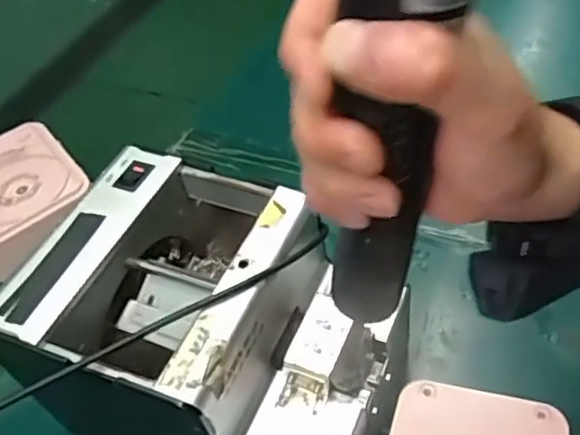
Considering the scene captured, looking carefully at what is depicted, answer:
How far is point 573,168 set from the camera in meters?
0.230

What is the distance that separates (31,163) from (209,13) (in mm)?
696

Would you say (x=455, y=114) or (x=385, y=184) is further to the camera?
(x=385, y=184)

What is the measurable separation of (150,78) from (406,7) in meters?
1.161

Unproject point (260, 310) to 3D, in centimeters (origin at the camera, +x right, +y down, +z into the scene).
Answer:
(-1.5, 5.2, 37.5)

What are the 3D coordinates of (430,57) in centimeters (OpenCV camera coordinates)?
(3.8, -4.4, 16.2)

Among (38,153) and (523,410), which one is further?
(38,153)

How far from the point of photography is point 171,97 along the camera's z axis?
1.300 meters

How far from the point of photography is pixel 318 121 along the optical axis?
207 mm

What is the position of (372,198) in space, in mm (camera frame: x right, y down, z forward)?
(29, -7, 217)

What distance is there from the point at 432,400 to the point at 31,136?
420mm

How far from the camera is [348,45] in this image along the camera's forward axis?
0.167 metres

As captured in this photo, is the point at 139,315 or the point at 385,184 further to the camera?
the point at 139,315

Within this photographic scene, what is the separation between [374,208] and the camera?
219 millimetres

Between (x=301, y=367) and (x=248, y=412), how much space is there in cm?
3.8

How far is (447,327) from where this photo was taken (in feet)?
1.455

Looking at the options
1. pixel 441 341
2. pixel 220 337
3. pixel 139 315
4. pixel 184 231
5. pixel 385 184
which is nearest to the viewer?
pixel 385 184

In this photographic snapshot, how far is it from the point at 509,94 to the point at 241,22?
1.075 metres

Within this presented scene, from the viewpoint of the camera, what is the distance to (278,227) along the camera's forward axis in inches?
13.20

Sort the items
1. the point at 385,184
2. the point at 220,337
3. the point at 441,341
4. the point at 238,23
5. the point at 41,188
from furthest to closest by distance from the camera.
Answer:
the point at 238,23 > the point at 41,188 > the point at 441,341 > the point at 220,337 > the point at 385,184

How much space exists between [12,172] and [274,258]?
33.2 cm

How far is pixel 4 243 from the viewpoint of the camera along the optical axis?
0.522m

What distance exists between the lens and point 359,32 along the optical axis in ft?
0.552
